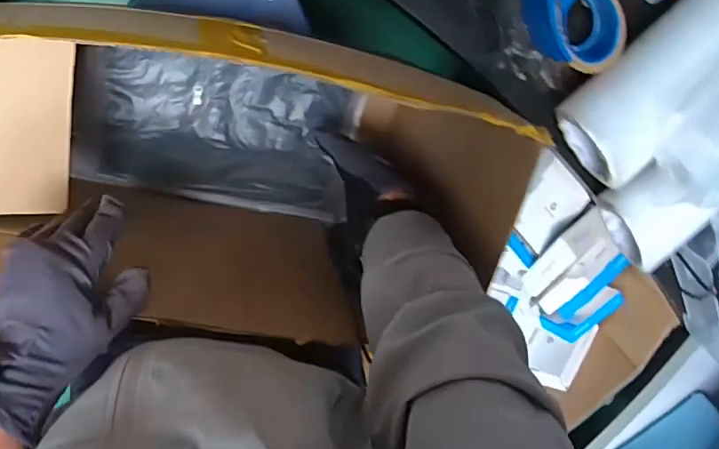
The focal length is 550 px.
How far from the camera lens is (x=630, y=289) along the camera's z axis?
1.166 metres

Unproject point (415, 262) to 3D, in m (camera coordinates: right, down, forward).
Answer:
(0.045, 0.029, 0.433)

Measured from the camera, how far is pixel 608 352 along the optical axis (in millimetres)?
1279

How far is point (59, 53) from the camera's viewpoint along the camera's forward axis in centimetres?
46.2

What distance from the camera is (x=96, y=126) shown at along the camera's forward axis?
68.7 cm

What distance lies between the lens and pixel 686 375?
134.6cm

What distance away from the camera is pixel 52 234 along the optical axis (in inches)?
15.74

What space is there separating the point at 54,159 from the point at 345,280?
1.049 ft

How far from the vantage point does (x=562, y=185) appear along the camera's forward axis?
40.69 inches

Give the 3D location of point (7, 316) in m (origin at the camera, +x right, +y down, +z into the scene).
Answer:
(-0.258, 0.063, 0.341)

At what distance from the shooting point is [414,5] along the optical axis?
0.519 m

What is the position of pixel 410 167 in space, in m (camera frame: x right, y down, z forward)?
(0.059, -0.063, 0.609)

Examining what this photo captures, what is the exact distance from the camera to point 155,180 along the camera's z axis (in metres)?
0.676
